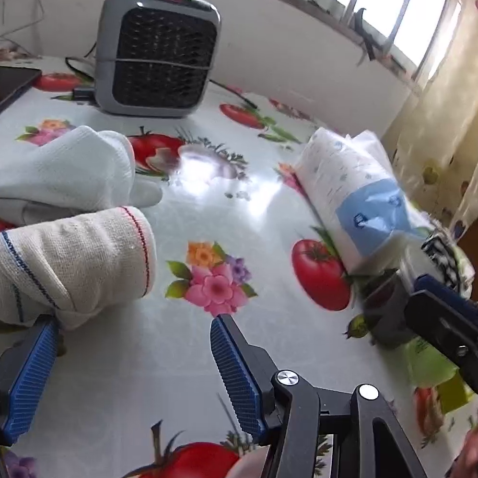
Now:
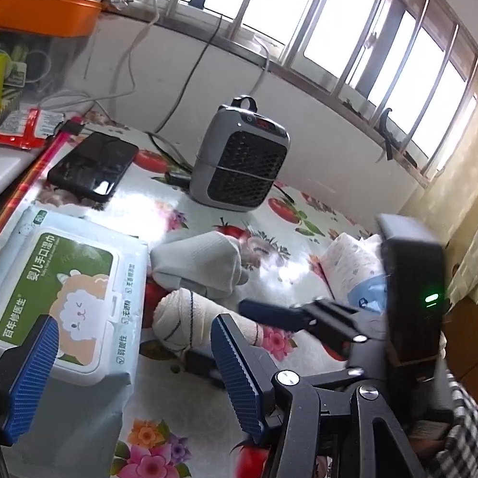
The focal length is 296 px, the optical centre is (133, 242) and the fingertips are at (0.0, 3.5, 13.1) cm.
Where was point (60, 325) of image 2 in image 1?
out of view
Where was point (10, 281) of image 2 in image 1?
out of view
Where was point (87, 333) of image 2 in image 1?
out of view
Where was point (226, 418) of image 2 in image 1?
[106, 429]
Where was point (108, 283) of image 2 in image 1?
out of view
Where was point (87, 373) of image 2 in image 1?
out of view
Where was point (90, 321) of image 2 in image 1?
out of view
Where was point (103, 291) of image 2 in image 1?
out of view
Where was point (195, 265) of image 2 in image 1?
[42, 177]
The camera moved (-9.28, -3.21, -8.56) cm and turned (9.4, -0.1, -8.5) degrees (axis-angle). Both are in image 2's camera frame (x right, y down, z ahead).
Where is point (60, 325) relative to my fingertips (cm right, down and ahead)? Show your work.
In image 1: out of view, so can't triangulate
Depth by eye ≈ 13.6 cm
Right of the camera ≈ -3.5 cm
Down from the camera ≈ 4.0 cm
Offset = (right, down, depth) - fingertips = (-3.5, 4.0, 13.6) - (0.0, 3.5, 13.1) = (-3.5, 0.5, 0.5) cm
If I closed now, would that point be between the fingertips? maybe
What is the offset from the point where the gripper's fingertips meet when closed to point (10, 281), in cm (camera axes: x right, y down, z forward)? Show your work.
In image 1: out of view, so can't triangulate
Depth by eye ≈ 14.7 cm
Right of the camera ≈ -6.5 cm
Down from the camera ≈ 2.0 cm
Offset = (right, down, depth) - fingertips = (-6.5, 2.0, 14.7) - (0.0, 3.5, 13.1) = (-6.5, -1.5, 1.6) cm
If I closed now, would that point be between the fingertips? no
